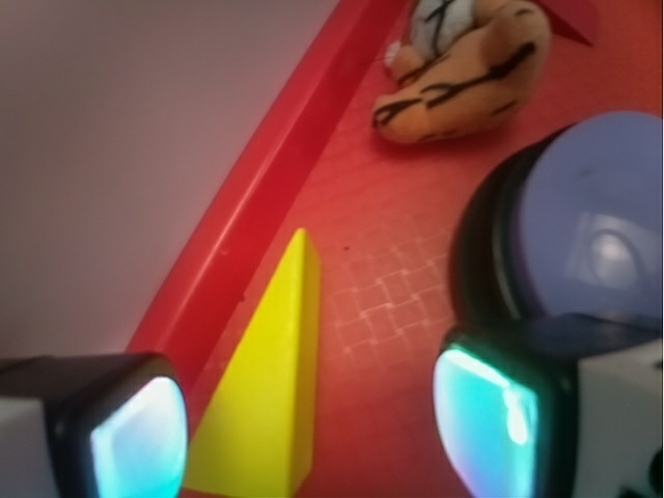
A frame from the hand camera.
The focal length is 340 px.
| the small orange striped plush toy @ x=472, y=72 depth (from camera) (centimeters) | 9 |
| point x=423, y=337 distance from viewpoint (centimeters) | 10 |
| which farther point x=178, y=257 vs the block @ x=268, y=391 | point x=178, y=257 |
| range to point x=469, y=238 (centimeters) | 9 |
| direct distance the block @ x=268, y=391–the small orange striped plush toy @ x=472, y=72 (centimeters) | 10 |
| distance from camera to point x=97, y=253 (centimeters) | 8 |
| point x=342, y=441 z distance from camera (centimeters) | 9 |
